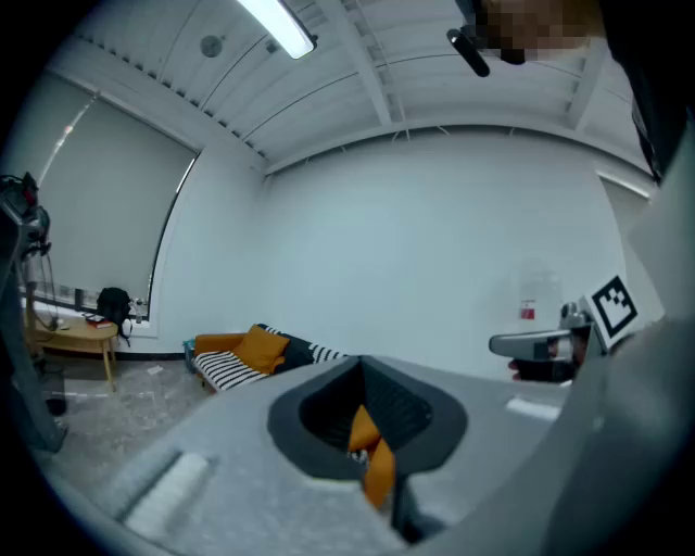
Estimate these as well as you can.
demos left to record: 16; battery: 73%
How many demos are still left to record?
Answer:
16 demos
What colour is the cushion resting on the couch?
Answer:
Orange
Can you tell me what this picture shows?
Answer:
A fisheye view from a gripper shows a white-walled room with a couch against the far wall, a wooden table with a bag by a covered window, and gripper parts in the foreground.
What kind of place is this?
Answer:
It's an indoor room with plain walls and a bare, shiny floor.
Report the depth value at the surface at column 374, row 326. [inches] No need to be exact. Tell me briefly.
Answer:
44 in or so.
